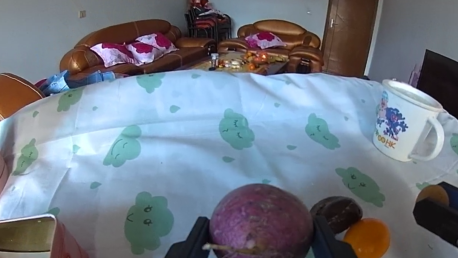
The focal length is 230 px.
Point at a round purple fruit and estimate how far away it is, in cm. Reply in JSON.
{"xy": [261, 226], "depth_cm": 9.3}
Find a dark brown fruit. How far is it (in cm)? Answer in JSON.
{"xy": [337, 213], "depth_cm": 16.3}
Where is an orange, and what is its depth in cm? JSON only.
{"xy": [367, 238], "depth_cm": 14.8}
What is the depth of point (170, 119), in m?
0.282
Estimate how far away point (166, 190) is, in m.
0.205
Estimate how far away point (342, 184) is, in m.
0.234
